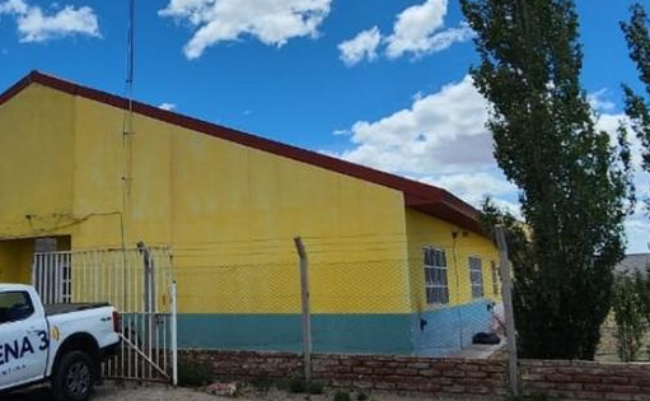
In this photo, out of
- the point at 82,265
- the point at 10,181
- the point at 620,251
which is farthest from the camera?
the point at 10,181

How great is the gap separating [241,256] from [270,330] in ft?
4.67

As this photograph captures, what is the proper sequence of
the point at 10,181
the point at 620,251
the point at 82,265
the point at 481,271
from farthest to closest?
the point at 481,271 > the point at 10,181 > the point at 82,265 > the point at 620,251

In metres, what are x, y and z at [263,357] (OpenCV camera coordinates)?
(-0.97, 2.36, 11.00)

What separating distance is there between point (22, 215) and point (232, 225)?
528 cm

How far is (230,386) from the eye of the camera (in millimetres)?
10462

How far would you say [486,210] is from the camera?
36.1ft

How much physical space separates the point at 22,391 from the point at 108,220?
18.8ft

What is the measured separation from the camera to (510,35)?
11.0 m

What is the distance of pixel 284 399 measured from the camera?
990 centimetres

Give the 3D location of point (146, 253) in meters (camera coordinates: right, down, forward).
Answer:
(-2.90, 0.87, 11.42)

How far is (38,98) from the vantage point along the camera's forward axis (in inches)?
600

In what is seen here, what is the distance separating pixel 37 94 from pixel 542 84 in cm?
1044

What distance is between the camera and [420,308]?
502 inches

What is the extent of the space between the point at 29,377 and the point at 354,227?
565cm

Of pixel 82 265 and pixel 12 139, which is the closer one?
pixel 82 265

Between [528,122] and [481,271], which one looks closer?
[528,122]

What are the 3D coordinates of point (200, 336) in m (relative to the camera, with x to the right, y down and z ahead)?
(-2.33, 2.50, 13.19)

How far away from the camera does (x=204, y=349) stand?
1155cm

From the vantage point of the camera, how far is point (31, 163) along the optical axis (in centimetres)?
1517

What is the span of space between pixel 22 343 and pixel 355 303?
542cm

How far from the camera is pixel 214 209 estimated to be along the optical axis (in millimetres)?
13390

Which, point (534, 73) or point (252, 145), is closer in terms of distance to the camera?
point (534, 73)
